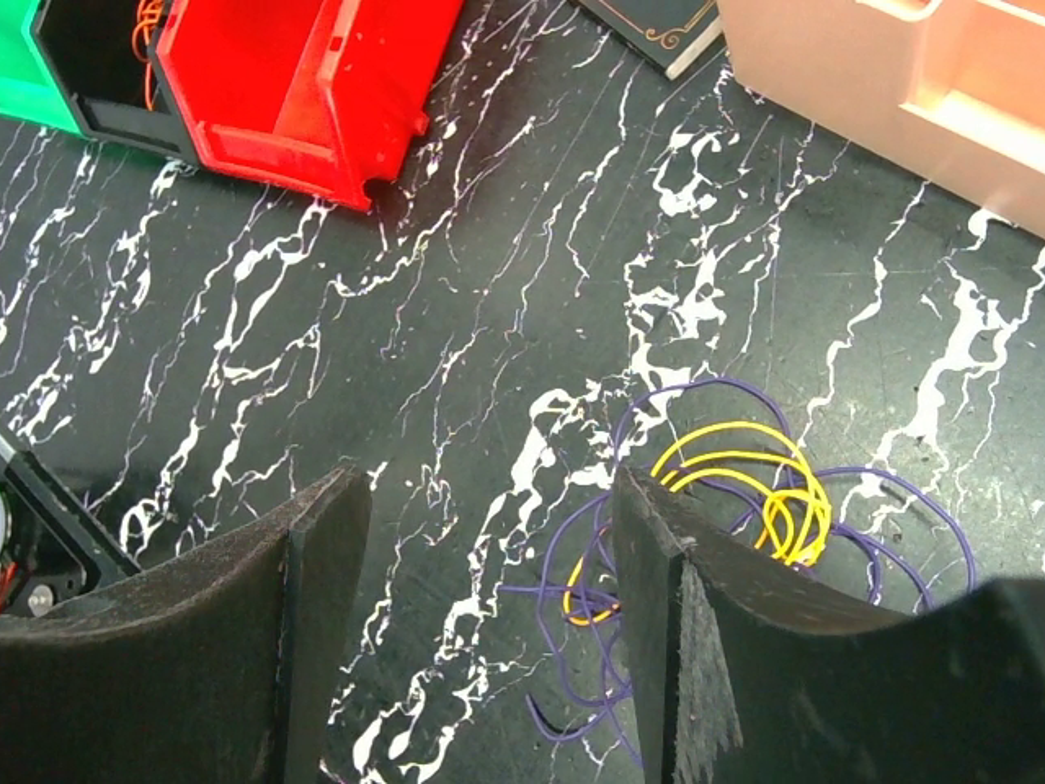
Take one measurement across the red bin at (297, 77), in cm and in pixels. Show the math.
Real size ≈ 13.0 cm
Edges: (178, 105), (422, 105)
Size in the image = 422 − 178 = 244 px
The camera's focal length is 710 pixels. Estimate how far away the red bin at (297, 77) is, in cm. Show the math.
Depth = focal length × real size / size in the image = 710 × 13.0 / 244 = 37.8 cm
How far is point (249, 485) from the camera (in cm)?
39.0
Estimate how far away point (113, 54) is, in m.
0.445
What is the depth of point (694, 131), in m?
0.319
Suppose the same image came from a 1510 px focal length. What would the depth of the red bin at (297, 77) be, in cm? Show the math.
Depth = focal length × real size / size in the image = 1510 × 13.0 / 244 = 80.5 cm
